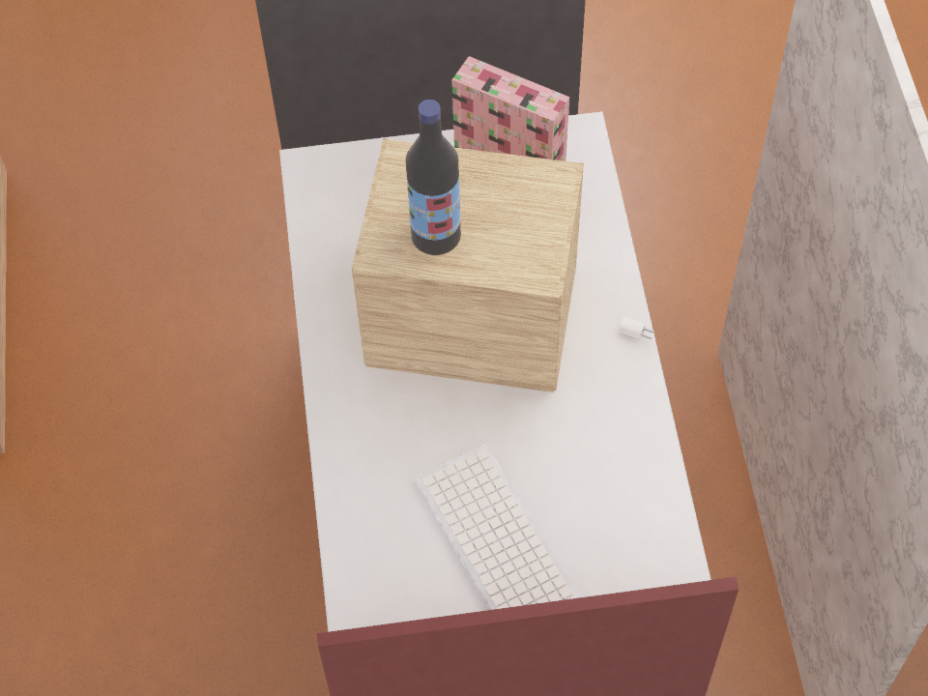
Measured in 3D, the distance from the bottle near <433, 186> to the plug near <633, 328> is 0.54 meters.
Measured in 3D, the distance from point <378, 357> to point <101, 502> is 1.21 meters.
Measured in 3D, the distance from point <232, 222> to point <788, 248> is 1.52 meters.
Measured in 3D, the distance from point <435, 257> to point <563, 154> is 0.39 meters.
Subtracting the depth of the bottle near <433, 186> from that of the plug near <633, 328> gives 0.38 meters.
